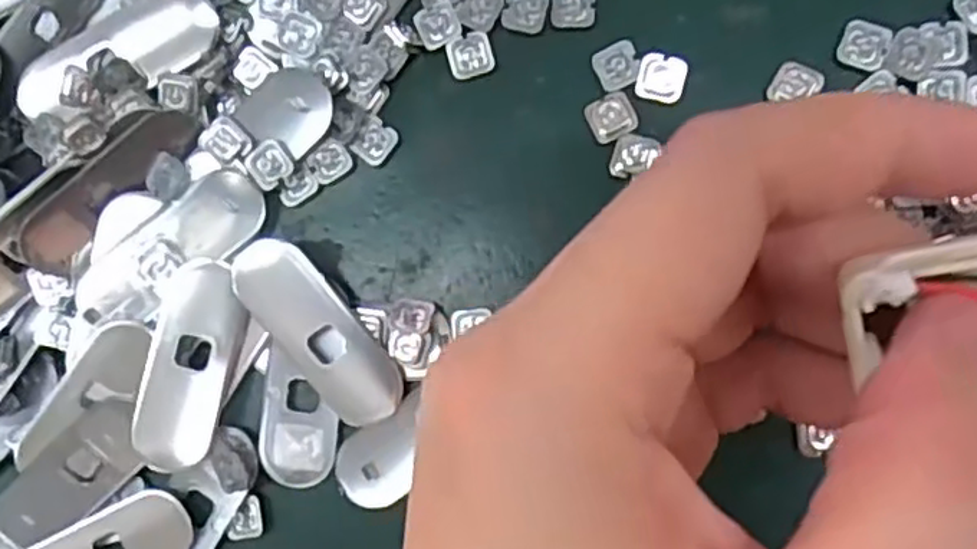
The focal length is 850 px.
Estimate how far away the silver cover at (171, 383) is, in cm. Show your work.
Edges: (215, 260), (164, 472)
True size ≈ 5.2 cm
Size in pixels = sqrt((215 - 164)^2 + (472 - 260)^2) = 218 px
Distance = focal length * true size / size in pixels = 850 * 5.2 / 218 = 20.3 cm
